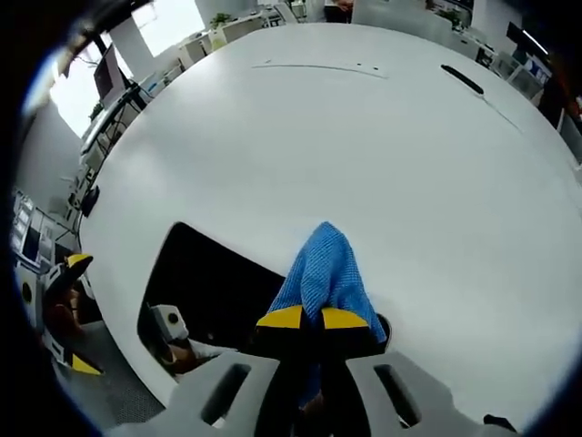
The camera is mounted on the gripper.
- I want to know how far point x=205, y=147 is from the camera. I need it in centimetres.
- Maybe 22.0cm.
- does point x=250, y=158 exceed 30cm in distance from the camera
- No.
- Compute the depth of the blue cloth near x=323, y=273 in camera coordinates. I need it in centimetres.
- I'd estimate 10.3cm.
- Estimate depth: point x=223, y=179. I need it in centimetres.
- Looks like 19.1cm.
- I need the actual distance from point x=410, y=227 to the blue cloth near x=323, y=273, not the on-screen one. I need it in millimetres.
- 95mm or so.
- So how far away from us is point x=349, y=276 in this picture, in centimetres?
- I'd estimate 10.8cm.
